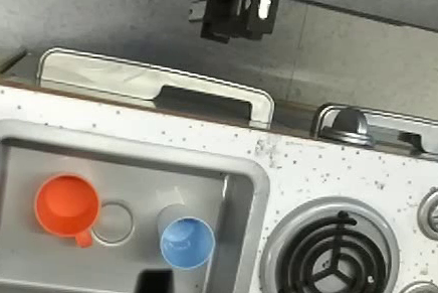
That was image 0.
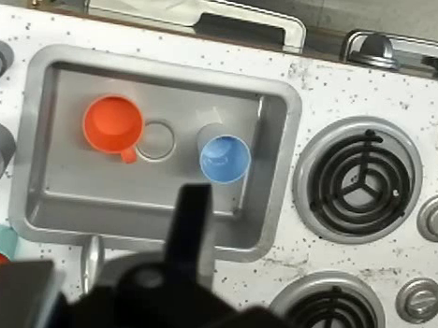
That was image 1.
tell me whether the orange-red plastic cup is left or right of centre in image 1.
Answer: left
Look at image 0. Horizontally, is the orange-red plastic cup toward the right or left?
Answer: left
